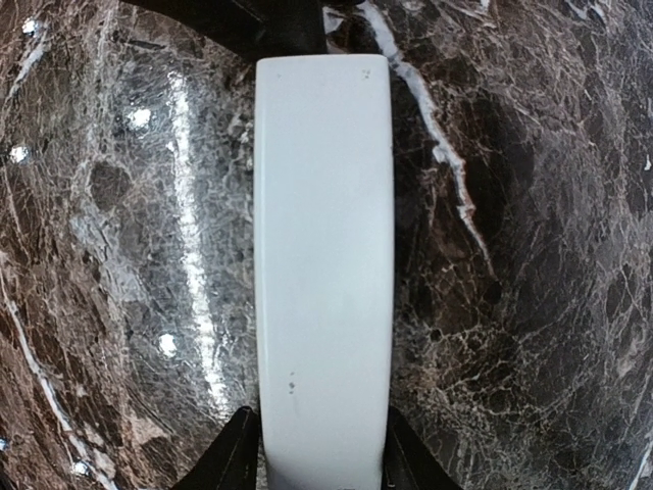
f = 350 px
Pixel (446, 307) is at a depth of 92 mm.
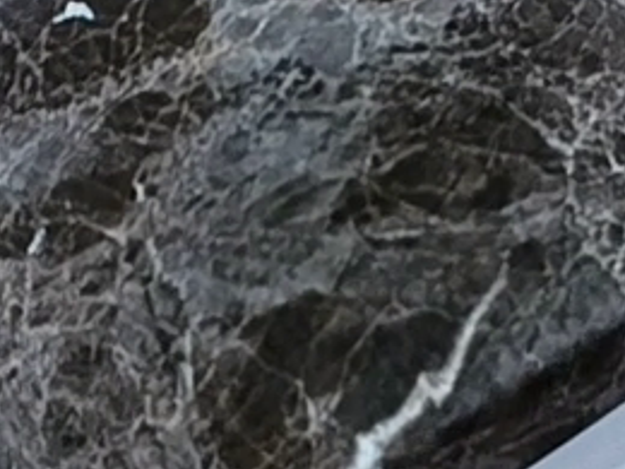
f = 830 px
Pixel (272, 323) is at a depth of 125 mm.
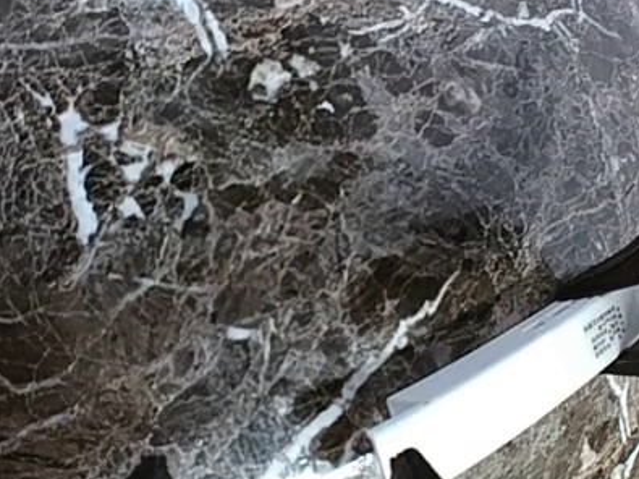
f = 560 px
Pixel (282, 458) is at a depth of 163 mm.
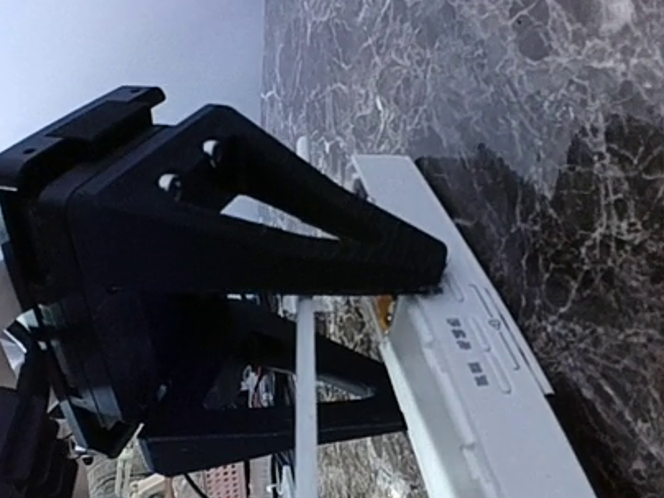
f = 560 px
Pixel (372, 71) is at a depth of 223 mm.
